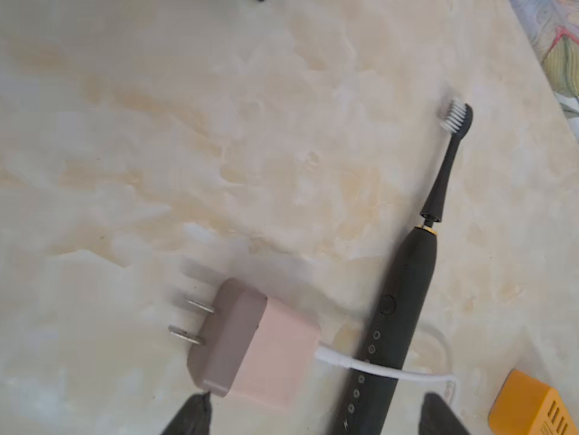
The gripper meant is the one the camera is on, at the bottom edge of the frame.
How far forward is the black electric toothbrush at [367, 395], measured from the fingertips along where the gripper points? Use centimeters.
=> 8.2
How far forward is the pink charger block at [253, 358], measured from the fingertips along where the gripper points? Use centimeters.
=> 5.6
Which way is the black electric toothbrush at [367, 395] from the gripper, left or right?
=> right
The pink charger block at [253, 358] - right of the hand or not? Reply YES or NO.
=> NO
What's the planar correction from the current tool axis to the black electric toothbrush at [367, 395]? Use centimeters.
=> right: 2.7, down: 9.9
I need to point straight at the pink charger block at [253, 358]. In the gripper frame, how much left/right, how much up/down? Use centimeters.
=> left: 2.6, down: 4.3
